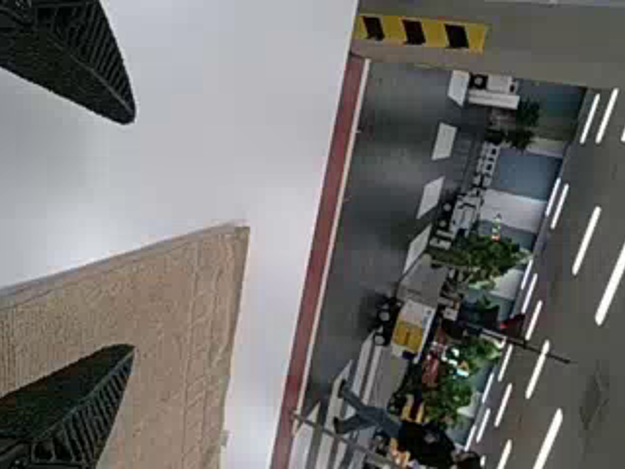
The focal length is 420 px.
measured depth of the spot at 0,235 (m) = 0.21
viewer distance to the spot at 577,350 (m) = 6.25
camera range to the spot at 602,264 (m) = 6.34
